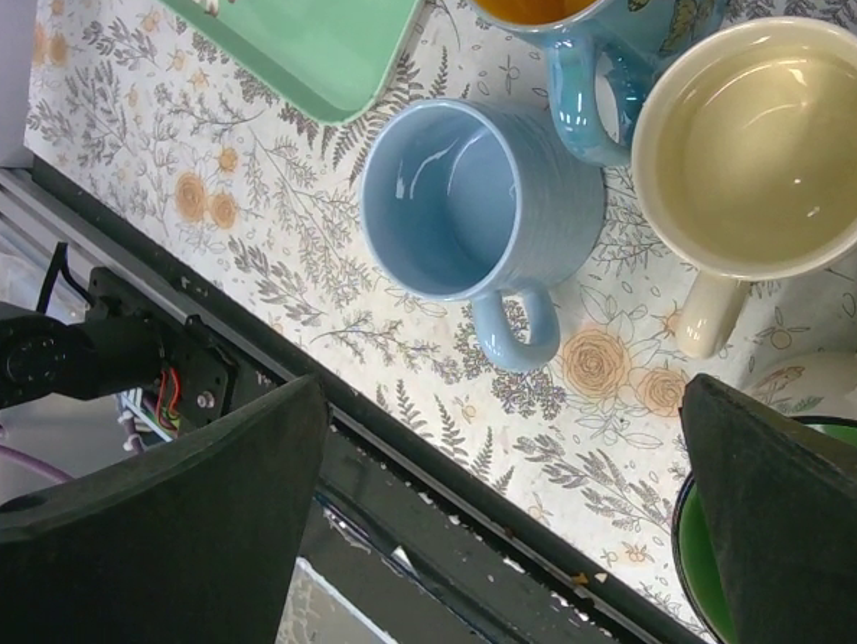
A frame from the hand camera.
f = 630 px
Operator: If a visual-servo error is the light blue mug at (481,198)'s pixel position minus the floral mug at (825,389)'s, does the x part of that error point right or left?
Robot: Left.
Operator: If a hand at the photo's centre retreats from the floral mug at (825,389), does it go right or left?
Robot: Left.
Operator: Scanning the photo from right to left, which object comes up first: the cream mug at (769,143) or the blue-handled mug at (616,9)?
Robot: The cream mug.
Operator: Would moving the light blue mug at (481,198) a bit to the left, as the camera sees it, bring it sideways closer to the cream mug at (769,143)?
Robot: No.
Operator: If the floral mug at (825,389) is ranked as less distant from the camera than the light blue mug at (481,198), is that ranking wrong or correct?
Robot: Correct.
